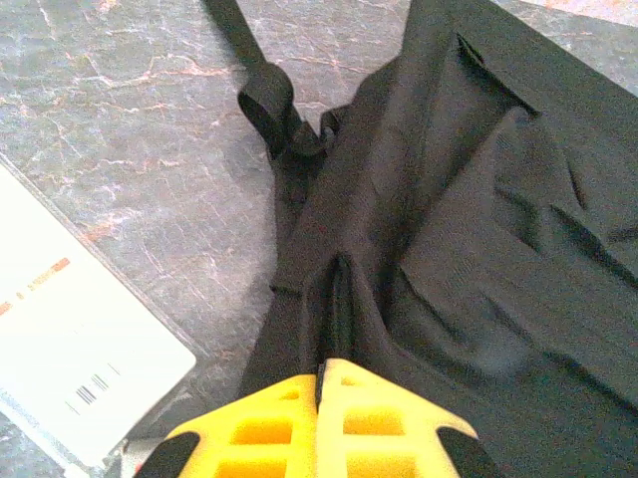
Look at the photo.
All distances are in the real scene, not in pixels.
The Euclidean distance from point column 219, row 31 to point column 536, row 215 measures 25 cm.
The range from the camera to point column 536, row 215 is 24 cm.
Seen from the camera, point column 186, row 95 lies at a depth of 27 cm.
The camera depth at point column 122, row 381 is 22 cm.
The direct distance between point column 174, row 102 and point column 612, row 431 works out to 35 cm.
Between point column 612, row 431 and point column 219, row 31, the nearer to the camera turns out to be point column 612, row 431.
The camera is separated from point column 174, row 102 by 27 cm.
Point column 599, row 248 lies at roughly 25 cm from the camera.
